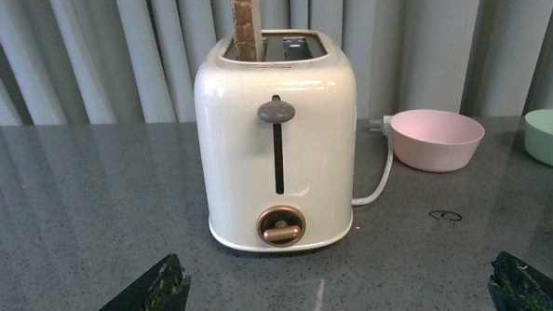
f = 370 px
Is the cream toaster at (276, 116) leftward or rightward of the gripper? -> Left.
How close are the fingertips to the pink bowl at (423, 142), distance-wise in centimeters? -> Roughly 36.7 centimetres.
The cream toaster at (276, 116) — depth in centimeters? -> Looks like 22.9 centimetres.
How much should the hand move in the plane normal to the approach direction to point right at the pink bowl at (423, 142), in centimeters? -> Move the gripper 13.9 centimetres right and 11.0 centimetres down.
